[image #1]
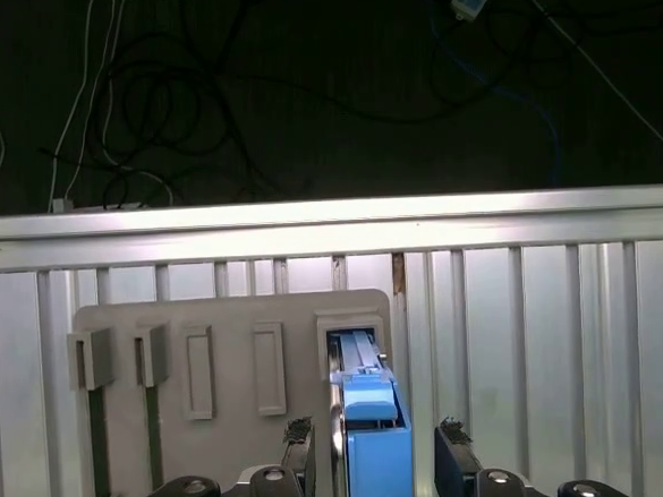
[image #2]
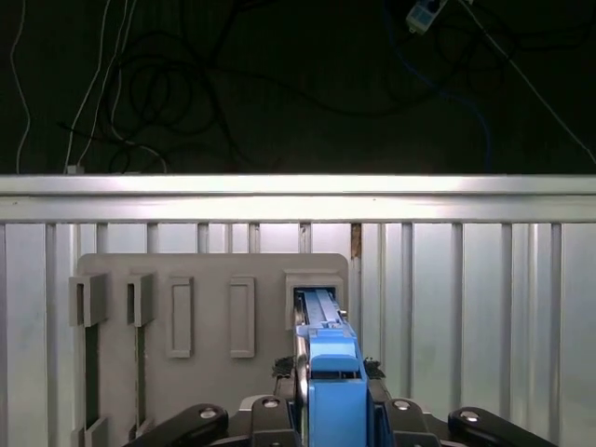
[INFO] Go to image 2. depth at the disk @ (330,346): 14 centimetres
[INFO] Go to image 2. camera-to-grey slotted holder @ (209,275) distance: 28 centimetres
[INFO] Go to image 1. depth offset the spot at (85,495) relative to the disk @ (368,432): 14 centimetres
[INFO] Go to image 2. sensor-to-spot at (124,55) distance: 111 centimetres
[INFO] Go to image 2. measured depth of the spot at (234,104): 110 centimetres
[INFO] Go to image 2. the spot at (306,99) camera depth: 110 centimetres
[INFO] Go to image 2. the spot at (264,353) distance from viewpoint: 28 centimetres
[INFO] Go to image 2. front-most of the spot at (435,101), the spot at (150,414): The spot at (150,414)
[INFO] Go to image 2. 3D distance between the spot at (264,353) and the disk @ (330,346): 15 centimetres
